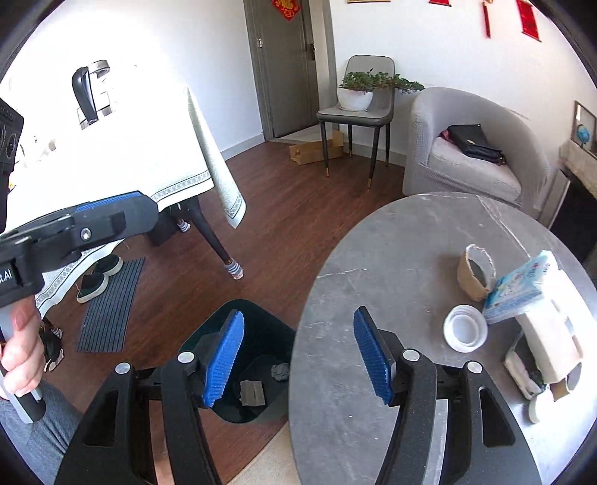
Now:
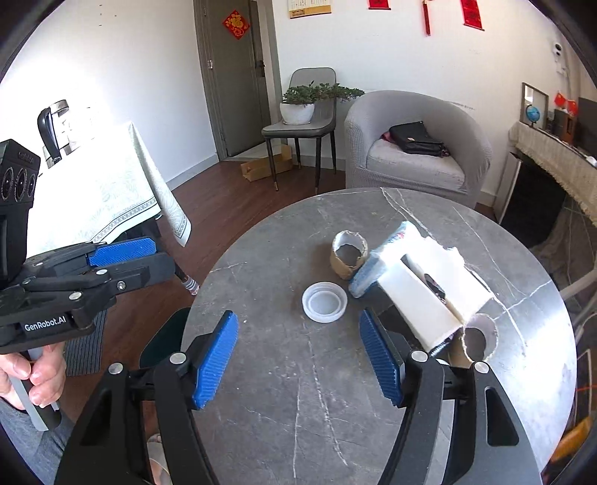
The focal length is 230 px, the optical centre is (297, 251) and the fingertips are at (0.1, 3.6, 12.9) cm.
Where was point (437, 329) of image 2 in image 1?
[566, 364]
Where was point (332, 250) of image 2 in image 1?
[464, 266]
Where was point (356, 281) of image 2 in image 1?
[498, 307]
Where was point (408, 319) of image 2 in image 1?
[548, 356]
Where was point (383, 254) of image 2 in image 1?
[544, 289]
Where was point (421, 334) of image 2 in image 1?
[556, 372]
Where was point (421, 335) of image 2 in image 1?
[555, 373]
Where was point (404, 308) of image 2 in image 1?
[545, 343]
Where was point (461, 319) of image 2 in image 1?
[582, 355]
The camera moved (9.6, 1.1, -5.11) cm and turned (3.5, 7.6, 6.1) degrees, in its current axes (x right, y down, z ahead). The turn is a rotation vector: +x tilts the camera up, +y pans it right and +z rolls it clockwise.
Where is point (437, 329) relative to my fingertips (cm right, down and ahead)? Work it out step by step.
Same point in image 1: (566, 364)
Lens distortion: too large to triangulate
Depth: about 12.6 cm
Right of the camera: about 9.3 cm
Down from the camera: about 5.2 cm
From the fingertips = (right, down, depth) - fingertips = (9.3, 5.2, 12.6) - (0.1, 3.6, 12.9) = (9.2, 1.6, -0.3) cm
Between the fingers? no
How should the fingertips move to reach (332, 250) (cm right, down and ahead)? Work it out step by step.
Same point in image 1: (464, 266)
Lens distortion: too large to triangulate
Depth: about 23.7 cm
Right of the camera = (x - centre x) * depth / focal length = (332 - 297) * 23.7 / 230 = 3.6 cm
Down from the camera = (y - centre y) * depth / focal length = (250 - 251) * 23.7 / 230 = -0.1 cm
From the fingertips = (right, down, depth) - fingertips = (3.6, -0.1, 23.7) - (0.1, 3.6, 12.9) = (3.5, -3.7, 10.8) cm
Between the fingers? no
